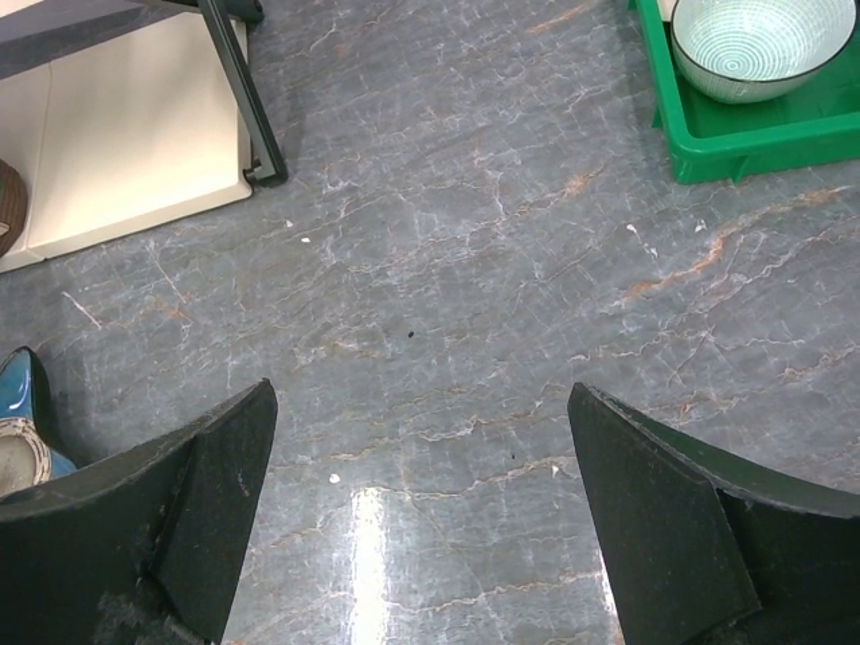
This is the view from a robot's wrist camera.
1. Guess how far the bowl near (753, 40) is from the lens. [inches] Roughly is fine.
15 in
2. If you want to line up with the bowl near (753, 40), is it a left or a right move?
right
